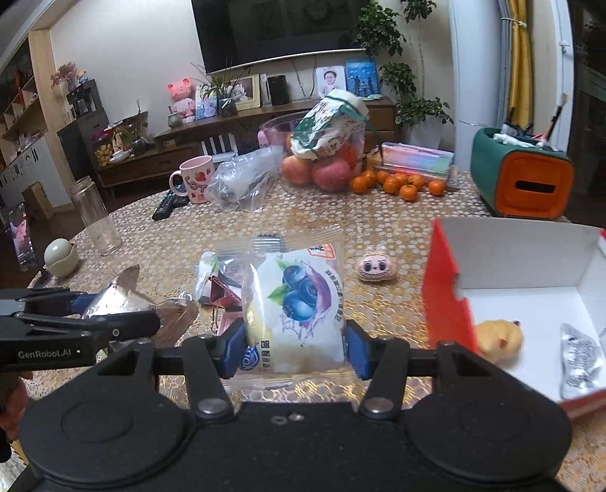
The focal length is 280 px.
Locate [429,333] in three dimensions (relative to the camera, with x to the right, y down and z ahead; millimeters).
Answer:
(147, 83, 281)

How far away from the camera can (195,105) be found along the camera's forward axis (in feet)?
6.156

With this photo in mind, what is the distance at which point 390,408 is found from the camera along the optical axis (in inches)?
2.10

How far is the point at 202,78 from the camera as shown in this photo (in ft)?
5.732

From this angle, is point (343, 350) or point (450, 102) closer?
point (343, 350)

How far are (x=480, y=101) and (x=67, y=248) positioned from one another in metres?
1.881

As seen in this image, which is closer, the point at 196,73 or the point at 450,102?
the point at 450,102

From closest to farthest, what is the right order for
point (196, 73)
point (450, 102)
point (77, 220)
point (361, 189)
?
point (361, 189) → point (450, 102) → point (196, 73) → point (77, 220)

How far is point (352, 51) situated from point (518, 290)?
1.813 meters

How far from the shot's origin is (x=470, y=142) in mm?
1338

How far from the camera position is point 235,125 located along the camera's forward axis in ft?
5.890

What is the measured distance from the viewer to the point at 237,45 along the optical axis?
5.019 feet

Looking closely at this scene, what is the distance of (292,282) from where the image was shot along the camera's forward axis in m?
0.131

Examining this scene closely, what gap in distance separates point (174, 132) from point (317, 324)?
2092mm

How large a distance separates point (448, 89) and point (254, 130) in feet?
4.403

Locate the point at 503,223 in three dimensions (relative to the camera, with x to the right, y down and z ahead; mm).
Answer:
(233, -39, 255)

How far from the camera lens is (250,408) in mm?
55
